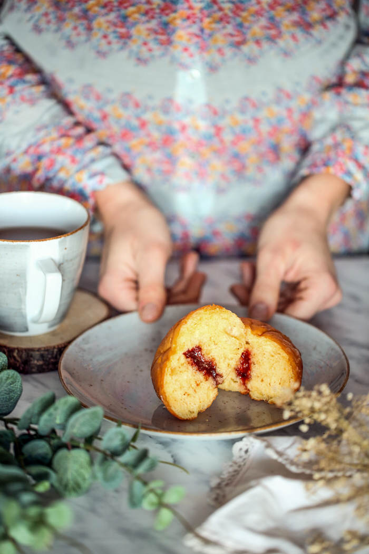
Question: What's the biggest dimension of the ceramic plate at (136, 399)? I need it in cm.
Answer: 21 cm

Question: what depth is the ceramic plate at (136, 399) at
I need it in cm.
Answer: 58 cm

